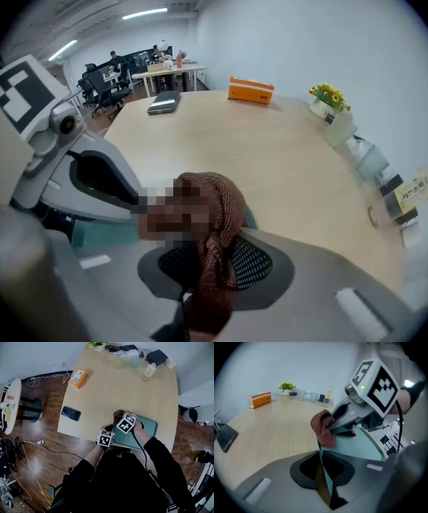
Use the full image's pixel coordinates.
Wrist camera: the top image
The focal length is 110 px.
Question: Taking depth into account, what's the distance between point [210, 202] and point [275, 163] (inches)?
Answer: Around 6.1 in

Question: Point [176, 156] and point [149, 120]: how much farther off is the second one (inches)?
Answer: Around 2.8 in

Question: Compare the depth of the cloth seen at [214, 229] and point [275, 163]. Which is farther?
Answer: Point [275, 163]

